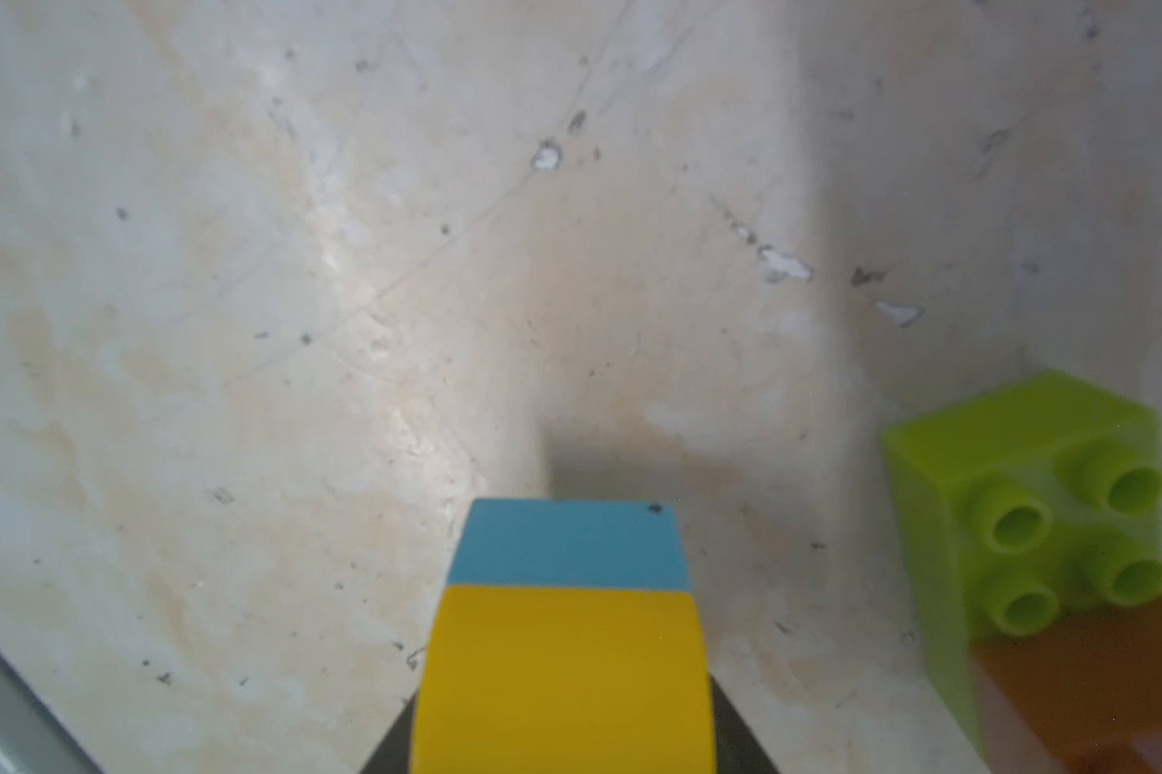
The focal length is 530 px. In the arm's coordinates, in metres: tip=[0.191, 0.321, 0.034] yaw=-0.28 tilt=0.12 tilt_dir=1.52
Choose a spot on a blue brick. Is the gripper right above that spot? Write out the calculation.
Blue brick: pixel (568, 547)
Going straight down, the gripper lands at: (578, 592)
Error right in the image: about -0.002 m
Error up in the image: about 0.031 m
Image right, in the arm's axes = (cos(yaw), sin(yaw)) = (cos(-0.28), sin(-0.28)) = (0.961, -0.276)
Image up, in the arm's axes = (-sin(yaw), cos(yaw)) = (0.276, 0.961)
Move = error right * image right + error up * image up = -0.002 * (0.961, -0.276) + 0.031 * (0.276, 0.961) = (0.007, 0.030) m
Target = tip + move = (0.191, 0.321) + (0.007, 0.030) = (0.198, 0.351) m
Distance to move = sqrt(0.007^2 + 0.030^2) = 0.031 m
Lined up (within 0.02 m)? 0.031 >= 0.02, so no
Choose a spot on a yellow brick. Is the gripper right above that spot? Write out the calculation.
Yellow brick: pixel (562, 711)
Going straight down, the gripper lands at: (578, 592)
Error right in the image: about -0.001 m
Error up in the image: about 0.023 m (as if seen from straight overhead; perspective puts the point's pixel below the landing spot)
Image right, in the arm's axes = (cos(yaw), sin(yaw)) = (cos(-0.28), sin(-0.28)) = (0.961, -0.276)
Image up, in the arm's axes = (-sin(yaw), cos(yaw)) = (0.276, 0.961)
Move = error right * image right + error up * image up = -0.001 * (0.961, -0.276) + 0.023 * (0.276, 0.961) = (0.005, 0.022) m
Target = tip + move = (0.191, 0.321) + (0.005, 0.022) = (0.196, 0.343) m
Distance to move = sqrt(0.005^2 + 0.022^2) = 0.023 m
Lined up (within 0.02 m)? 0.023 >= 0.02, so no
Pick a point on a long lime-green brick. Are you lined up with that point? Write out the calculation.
Long lime-green brick: pixel (1004, 438)
Going straight down, the gripper lands at: (578, 592)
Error right in the image: about 0.069 m
Error up in the image: about 0.042 m
Image right, in the arm's axes = (cos(yaw), sin(yaw)) = (cos(-0.28), sin(-0.28)) = (0.961, -0.276)
Image up, in the arm's axes = (-sin(yaw), cos(yaw)) = (0.276, 0.961)
Move = error right * image right + error up * image up = 0.069 * (0.961, -0.276) + 0.042 * (0.276, 0.961) = (0.078, 0.021) m
Target = tip + move = (0.191, 0.321) + (0.078, 0.021) = (0.269, 0.342) m
Distance to move = sqrt(0.078^2 + 0.021^2) = 0.081 m
Lined up (within 0.02 m)? 0.081 >= 0.02, so no
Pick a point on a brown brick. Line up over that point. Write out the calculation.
Brown brick: pixel (1136, 670)
Going straight down, the gripper lands at: (578, 592)
Error right in the image: about 0.086 m
Error up in the image: about 0.013 m (as if seen from straight overhead; perspective puts the point's pixel below the landing spot)
Image right, in the arm's axes = (cos(yaw), sin(yaw)) = (cos(-0.28), sin(-0.28)) = (0.961, -0.276)
Image up, in the arm's axes = (-sin(yaw), cos(yaw)) = (0.276, 0.961)
Move = error right * image right + error up * image up = 0.086 * (0.961, -0.276) + 0.013 * (0.276, 0.961) = (0.086, -0.011) m
Target = tip + move = (0.191, 0.321) + (0.086, -0.011) = (0.277, 0.310) m
Distance to move = sqrt(0.086^2 + (-0.011)^2) = 0.087 m
Lined up before the move (within 0.02 m)? 0.087 >= 0.02, so no
